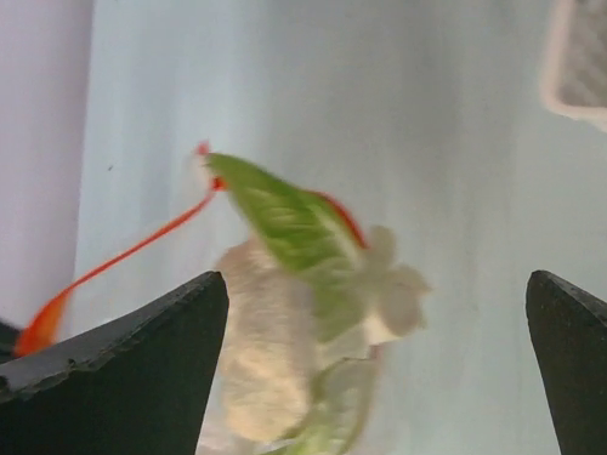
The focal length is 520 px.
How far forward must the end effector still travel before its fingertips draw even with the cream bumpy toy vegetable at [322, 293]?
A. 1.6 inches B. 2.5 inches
A. 1.6 inches

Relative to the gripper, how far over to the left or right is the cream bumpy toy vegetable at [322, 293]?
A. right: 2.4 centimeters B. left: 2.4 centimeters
B. left: 2.4 centimeters

